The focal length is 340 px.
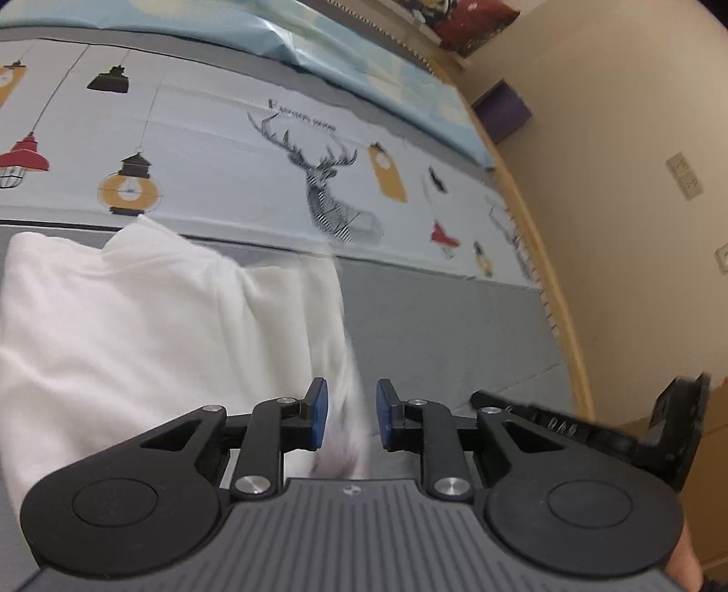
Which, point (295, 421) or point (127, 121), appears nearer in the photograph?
point (295, 421)

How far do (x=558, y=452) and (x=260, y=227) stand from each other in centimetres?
33.0

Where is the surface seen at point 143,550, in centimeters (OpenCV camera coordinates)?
(-3.5, 4.0, 3.7)

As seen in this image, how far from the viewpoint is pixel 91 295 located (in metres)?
0.184

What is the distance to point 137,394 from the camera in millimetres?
171

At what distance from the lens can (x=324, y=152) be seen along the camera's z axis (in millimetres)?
459

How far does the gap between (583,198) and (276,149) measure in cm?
118.8

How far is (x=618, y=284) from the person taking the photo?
0.936 meters

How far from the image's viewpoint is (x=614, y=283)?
3.109 ft

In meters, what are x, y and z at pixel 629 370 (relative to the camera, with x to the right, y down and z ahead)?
(0.955, 0.225, 0.880)

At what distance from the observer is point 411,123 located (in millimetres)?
725

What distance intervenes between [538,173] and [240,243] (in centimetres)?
131.8

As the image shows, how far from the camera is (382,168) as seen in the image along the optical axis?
541 mm

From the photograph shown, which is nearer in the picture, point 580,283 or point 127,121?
point 127,121

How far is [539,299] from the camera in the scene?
796 mm

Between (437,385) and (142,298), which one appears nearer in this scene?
(142,298)

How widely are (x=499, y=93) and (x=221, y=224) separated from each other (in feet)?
4.461

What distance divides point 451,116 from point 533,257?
19.10 inches

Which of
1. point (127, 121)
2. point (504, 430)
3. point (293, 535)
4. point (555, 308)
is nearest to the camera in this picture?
point (293, 535)

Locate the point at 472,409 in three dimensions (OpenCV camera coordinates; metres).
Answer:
(0.163, 0.142, 0.435)

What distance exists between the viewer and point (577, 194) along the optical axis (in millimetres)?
1062

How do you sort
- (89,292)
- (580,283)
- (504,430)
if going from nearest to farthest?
1. (504,430)
2. (89,292)
3. (580,283)

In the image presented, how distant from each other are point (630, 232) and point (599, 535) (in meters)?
1.317
